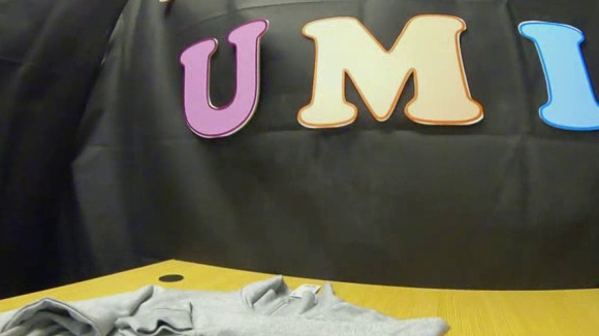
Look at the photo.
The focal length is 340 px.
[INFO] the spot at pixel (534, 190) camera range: 51.4 centimeters.
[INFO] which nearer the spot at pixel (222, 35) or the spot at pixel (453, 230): The spot at pixel (453, 230).
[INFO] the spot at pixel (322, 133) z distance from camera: 69.6 centimeters.
